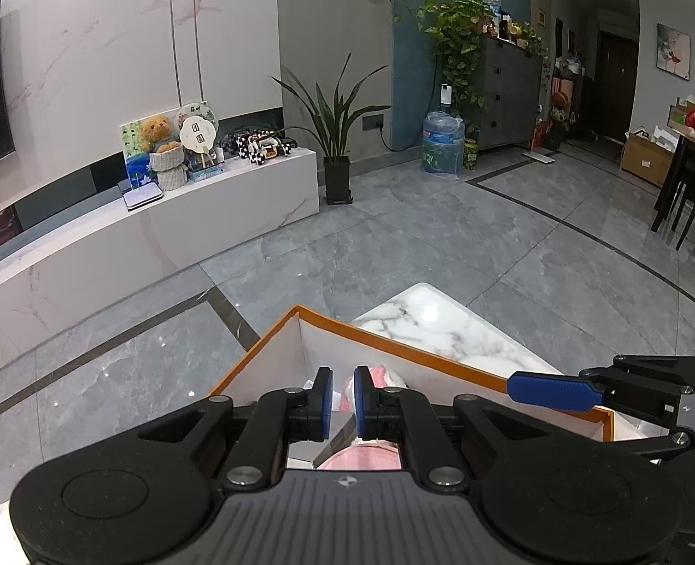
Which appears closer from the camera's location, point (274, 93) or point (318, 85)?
point (274, 93)

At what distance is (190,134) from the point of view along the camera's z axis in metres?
1.194

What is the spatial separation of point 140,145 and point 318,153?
0.942m

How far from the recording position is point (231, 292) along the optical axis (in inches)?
45.83

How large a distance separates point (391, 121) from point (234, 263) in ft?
4.594

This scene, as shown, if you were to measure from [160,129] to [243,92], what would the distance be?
443 mm

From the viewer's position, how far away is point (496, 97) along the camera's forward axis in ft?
6.794

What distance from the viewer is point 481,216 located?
5.302ft

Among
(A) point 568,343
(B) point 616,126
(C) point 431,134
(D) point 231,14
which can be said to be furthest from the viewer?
(B) point 616,126

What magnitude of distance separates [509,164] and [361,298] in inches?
78.90

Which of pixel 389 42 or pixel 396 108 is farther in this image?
pixel 396 108

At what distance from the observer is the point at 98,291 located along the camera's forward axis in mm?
1052

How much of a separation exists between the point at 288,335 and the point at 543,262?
1.332 m

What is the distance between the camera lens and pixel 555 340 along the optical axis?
0.953 metres

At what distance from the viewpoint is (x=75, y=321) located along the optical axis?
1.017 metres

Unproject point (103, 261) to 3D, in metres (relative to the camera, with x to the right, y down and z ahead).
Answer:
(-0.894, -0.084, 1.028)

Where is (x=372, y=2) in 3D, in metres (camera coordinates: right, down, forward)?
(0.143, -1.594, 1.473)

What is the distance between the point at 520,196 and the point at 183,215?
1.824 meters

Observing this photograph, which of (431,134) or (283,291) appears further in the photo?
(431,134)

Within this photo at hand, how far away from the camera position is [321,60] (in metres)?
1.506

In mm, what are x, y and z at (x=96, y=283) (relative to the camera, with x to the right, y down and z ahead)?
(-941, -5, 1036)

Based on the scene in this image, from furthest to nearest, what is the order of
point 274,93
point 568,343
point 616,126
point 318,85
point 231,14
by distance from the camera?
point 616,126 > point 318,85 > point 274,93 > point 231,14 > point 568,343

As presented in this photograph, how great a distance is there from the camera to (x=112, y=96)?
37.86 inches
